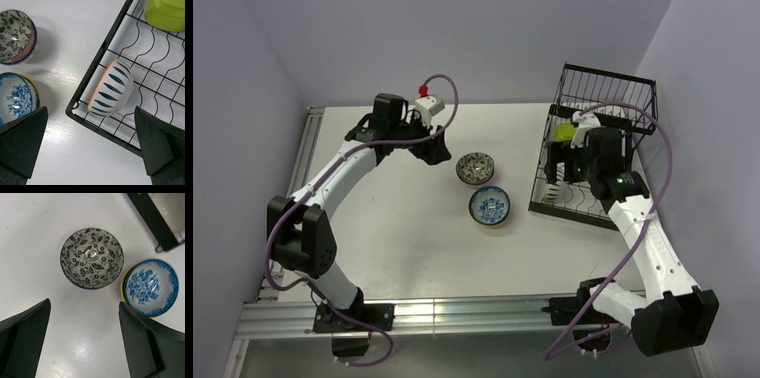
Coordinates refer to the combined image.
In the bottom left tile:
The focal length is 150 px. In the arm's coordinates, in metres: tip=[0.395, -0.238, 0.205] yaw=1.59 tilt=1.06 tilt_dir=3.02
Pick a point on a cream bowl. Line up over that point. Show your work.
Cream bowl: at (172, 210)
Going straight down, the gripper lands at: (67, 308)
Gap right in the image ≈ 0.231 m
Gap up in the image ≈ 0.231 m
Image right, in the arm's axes = (cos(yaw), sin(yaw)) = (cos(1.59), sin(1.59)) = (-0.019, 1.000)
Image up, in the arm's axes = (-sin(yaw), cos(yaw)) = (-1.000, -0.019)
Move = gap right * image right + gap up * image up = 0.231 * (-0.019, 1.000) + 0.231 * (-1.000, -0.019) = (-0.235, 0.227) m
New position = tip + move = (0.395, -0.238) + (-0.235, 0.227) = (0.160, -0.011) m
Length of the move = sqrt((-0.235)^2 + 0.227^2) = 0.327 m
Lined up already (within 0.02 m)? 0.327 >= 0.02, so no
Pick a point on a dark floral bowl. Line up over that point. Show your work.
Dark floral bowl: at (91, 258)
Going straight down, the gripper lands at: (67, 308)
Gap right in the image ≈ 0.046 m
Gap up in the image ≈ 0.107 m
Image right, in the arm's axes = (cos(yaw), sin(yaw)) = (cos(1.59), sin(1.59)) = (-0.019, 1.000)
Image up, in the arm's axes = (-sin(yaw), cos(yaw)) = (-1.000, -0.019)
Move = gap right * image right + gap up * image up = 0.046 * (-0.019, 1.000) + 0.107 * (-1.000, -0.019) = (-0.108, 0.044) m
New position = tip + move = (0.395, -0.238) + (-0.108, 0.044) = (0.287, -0.194) m
Length of the move = sqrt((-0.108)^2 + 0.044^2) = 0.117 m
Lined up already (within 0.02 m)? 0.117 >= 0.02, so no
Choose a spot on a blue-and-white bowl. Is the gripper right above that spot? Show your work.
Blue-and-white bowl: at (152, 287)
Going straight down, the gripper lands at: (67, 308)
Gap right in the image ≈ 0.190 m
Gap up in the image ≈ 0.050 m
Image right, in the arm's axes = (cos(yaw), sin(yaw)) = (cos(1.59), sin(1.59)) = (-0.019, 1.000)
Image up, in the arm's axes = (-sin(yaw), cos(yaw)) = (-1.000, -0.019)
Move = gap right * image right + gap up * image up = 0.190 * (-0.019, 1.000) + 0.050 * (-1.000, -0.019) = (-0.054, 0.189) m
New position = tip + move = (0.395, -0.238) + (-0.054, 0.189) = (0.341, -0.049) m
Length of the move = sqrt((-0.054)^2 + 0.189^2) = 0.197 m
Lined up (within 0.02 m)? 0.197 >= 0.02, so no
